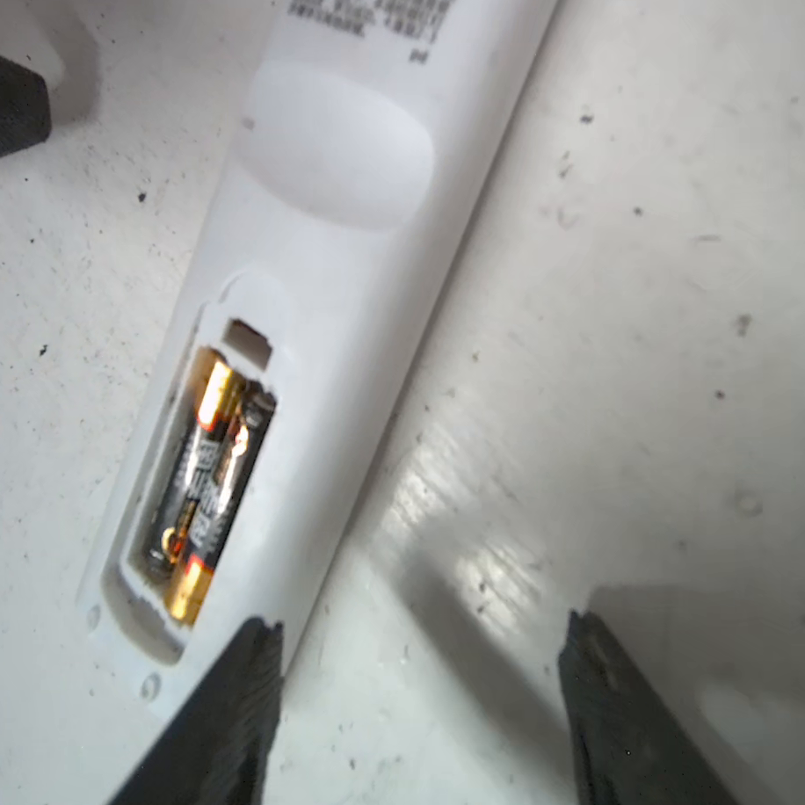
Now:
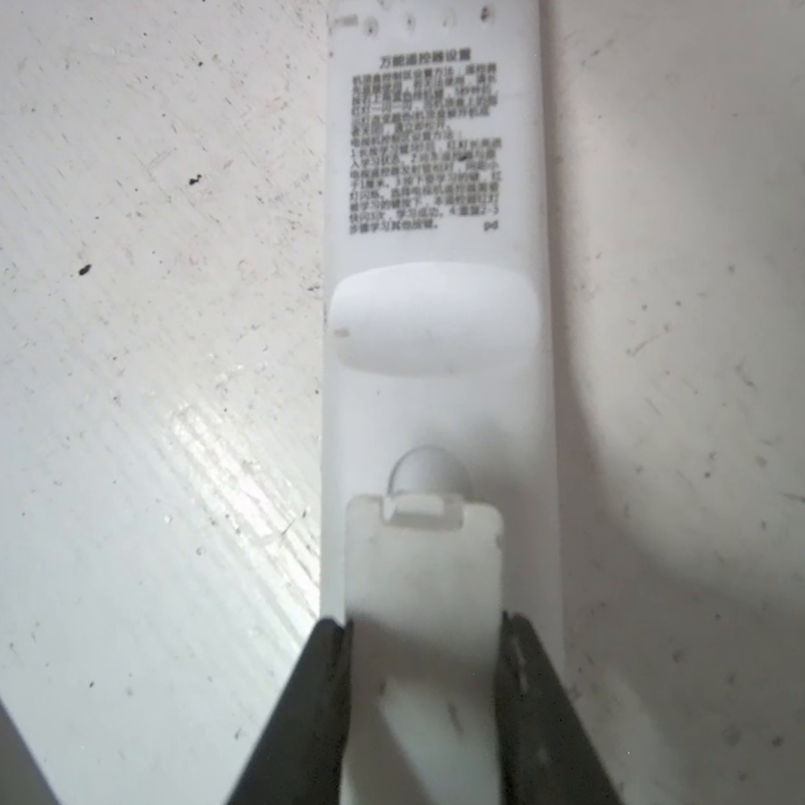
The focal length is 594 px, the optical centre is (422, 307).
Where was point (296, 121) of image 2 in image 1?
[95, 274]
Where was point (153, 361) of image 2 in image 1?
[37, 520]
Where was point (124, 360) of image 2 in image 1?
[20, 522]
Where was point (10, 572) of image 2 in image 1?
out of view
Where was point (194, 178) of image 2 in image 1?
[38, 347]
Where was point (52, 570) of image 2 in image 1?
[7, 708]
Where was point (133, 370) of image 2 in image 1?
[26, 530]
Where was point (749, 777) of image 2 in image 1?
out of view
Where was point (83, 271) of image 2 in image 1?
out of view
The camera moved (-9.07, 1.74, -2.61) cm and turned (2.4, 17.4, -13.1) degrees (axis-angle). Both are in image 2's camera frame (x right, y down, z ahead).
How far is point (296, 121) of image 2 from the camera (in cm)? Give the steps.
In image 1: (95, 274)
Lens distortion: small, but non-square pixels can throw off triangulation
Depth by eye ~ 14.7 cm
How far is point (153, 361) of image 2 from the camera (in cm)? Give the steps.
In image 1: (37, 520)
Lens distortion: small, but non-square pixels can throw off triangulation
Depth by eye ~ 14.4 cm
